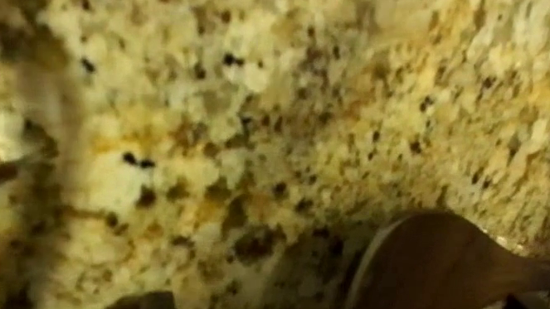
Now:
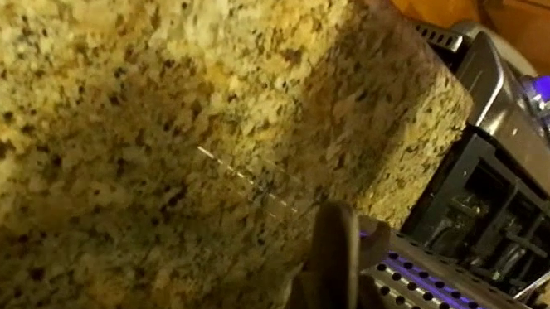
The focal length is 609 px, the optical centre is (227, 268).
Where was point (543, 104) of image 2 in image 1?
out of view
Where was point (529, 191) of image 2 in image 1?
out of view
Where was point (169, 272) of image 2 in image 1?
out of view
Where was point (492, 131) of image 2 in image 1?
out of view
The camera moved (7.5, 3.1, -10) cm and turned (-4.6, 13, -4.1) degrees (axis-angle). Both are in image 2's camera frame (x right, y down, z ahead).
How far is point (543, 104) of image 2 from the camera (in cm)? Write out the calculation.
Same point in image 1: out of view, so can't triangulate
Depth ≈ 66.8 cm
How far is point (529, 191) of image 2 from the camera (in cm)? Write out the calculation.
Same point in image 1: out of view, so can't triangulate
Depth ≈ 76.7 cm
